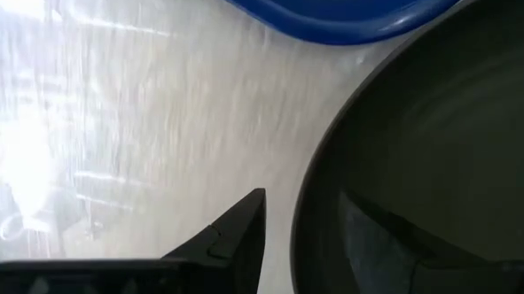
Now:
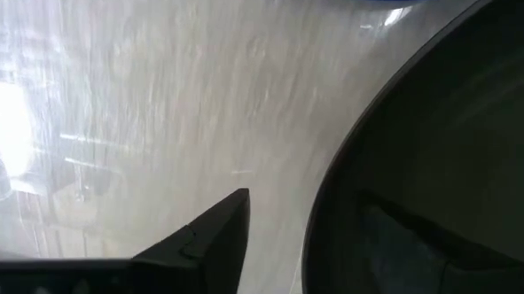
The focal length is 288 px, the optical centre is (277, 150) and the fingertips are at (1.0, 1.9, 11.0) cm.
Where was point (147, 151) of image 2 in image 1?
[162, 170]
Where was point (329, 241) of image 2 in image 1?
[317, 243]
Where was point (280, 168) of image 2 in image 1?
[274, 180]
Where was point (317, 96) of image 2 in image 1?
[300, 119]
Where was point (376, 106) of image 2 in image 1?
[344, 113]
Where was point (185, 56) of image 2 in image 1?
[195, 90]
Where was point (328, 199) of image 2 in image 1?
[309, 200]
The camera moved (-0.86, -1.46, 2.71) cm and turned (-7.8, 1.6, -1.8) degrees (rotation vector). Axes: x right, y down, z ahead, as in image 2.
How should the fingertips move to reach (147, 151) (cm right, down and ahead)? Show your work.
In image 1: (162, 170)
Lens distortion: small
Without the rotation = (162, 170) rotated by (7.8, -1.6, 1.8) degrees = (153, 127)
Parallax in y = 127 − 151 = -24 px
Pixels from centre = 127 − 150 = -23 px
Depth = (focal length × move down − pixels from centre × move ahead) ÷ parallax = (288 × (-1.46) − (-23) × 2.71) ÷ (-24) = (-420.48 − (-62.33)) ÷ (-24) = -358.15 ÷ (-24) = 14.9 cm
Right of the camera = (x − centre x) × depth ÷ focal length = (147 − 277) × 14.9 ÷ 288 = -6.7 cm
Down from the camera = (y − centre y) × depth ÷ focal length = (151 − 150) × 14.9 ÷ 288 = 0.1 cm
From the fingertips = (right, down, depth) − fingertips = (-6.7, 0.1, 14.9) − (1.0, 1.9, 11.0) = (-7.7, -1.8, 3.9) cm
Would the fingertips close on that exact spot? no
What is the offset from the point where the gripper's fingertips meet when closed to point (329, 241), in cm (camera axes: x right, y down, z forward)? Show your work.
In image 1: (317, 243)
Lens distortion: small
Without the rotation = (317, 243) rotated by (7.8, -1.6, 1.8) degrees = (305, 202)
Parallax in y = 202 − 241 = -39 px
Pixels from centre = 202 − 150 = 52 px
Depth = (focal length × move down − pixels from centre × move ahead) ÷ parallax = (288 × (-1.46) − 52 × 2.71) ÷ (-39) = (-420.48 − 140.92) ÷ (-39) = -561.4 ÷ (-39) = 14.4 cm
Right of the camera = (x − centre x) × depth ÷ focal length = (329 − 277) × 14.4 ÷ 288 = 2.6 cm
Down from the camera = (y − centre y) × depth ÷ focal length = (241 − 150) × 14.4 ÷ 288 = 4.6 cm
From the fingertips = (right, down, depth) − fingertips = (2.6, 4.6, 14.4) − (1.0, 1.9, 11.0) = (1.6, 2.7, 3.4) cm
Would the fingertips close on that exact spot? no
